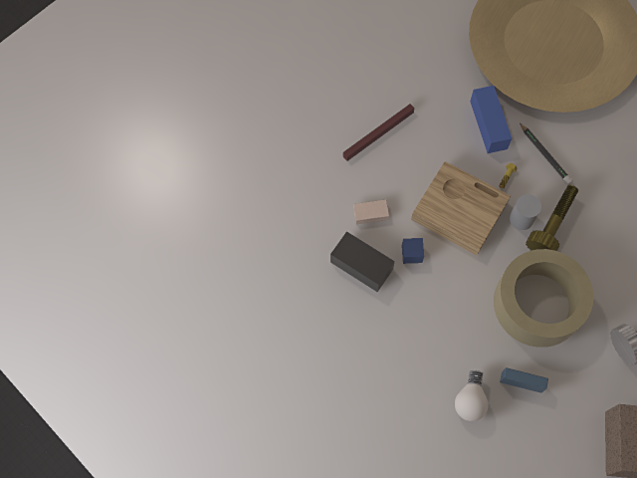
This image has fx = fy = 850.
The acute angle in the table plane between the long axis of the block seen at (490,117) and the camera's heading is 9 degrees.
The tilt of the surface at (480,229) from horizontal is 0 degrees.
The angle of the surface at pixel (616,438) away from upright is 2 degrees.
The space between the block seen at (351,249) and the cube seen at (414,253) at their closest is 0.6 inches.
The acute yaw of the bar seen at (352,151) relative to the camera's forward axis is 55 degrees.
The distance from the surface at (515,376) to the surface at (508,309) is 3.1 inches.
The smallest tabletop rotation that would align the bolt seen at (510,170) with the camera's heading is 32 degrees.
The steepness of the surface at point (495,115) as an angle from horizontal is 0 degrees.
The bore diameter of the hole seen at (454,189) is 1.1 inches.
